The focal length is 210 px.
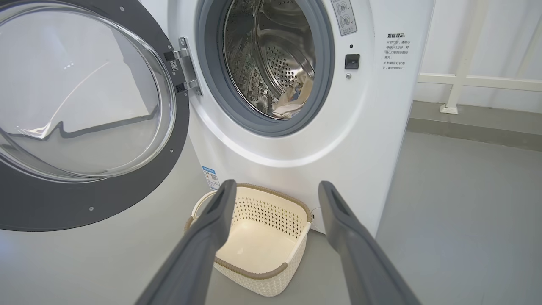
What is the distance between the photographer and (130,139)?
0.454m

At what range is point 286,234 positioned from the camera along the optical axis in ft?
1.899

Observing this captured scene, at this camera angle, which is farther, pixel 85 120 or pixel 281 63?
pixel 281 63

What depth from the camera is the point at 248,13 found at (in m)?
0.586

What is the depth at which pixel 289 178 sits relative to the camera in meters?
0.512

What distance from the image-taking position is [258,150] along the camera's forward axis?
0.540 metres

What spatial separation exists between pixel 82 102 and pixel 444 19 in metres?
1.193

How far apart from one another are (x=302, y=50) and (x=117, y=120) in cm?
51.2

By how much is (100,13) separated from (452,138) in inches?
50.44

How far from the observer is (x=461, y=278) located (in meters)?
0.435

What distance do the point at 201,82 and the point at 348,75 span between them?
0.355m

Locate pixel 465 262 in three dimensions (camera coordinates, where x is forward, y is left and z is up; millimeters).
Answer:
(464, -456, -259)

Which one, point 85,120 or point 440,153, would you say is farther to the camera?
point 440,153

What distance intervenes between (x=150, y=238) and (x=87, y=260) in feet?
0.601

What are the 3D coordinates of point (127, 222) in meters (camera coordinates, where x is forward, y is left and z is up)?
(0.706, 0.498, -0.246)

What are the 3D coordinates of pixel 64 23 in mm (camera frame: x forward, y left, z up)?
(327, 349, 216)

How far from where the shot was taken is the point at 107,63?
1.275 ft

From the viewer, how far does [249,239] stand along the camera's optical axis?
59.9cm

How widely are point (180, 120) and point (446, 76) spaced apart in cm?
104.4

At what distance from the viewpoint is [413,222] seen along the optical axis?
1.890ft

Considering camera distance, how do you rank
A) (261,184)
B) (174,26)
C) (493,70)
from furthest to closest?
(493,70) > (261,184) > (174,26)

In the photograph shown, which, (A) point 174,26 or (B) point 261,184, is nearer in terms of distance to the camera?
(A) point 174,26

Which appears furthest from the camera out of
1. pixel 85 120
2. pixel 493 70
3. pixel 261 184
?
pixel 493 70
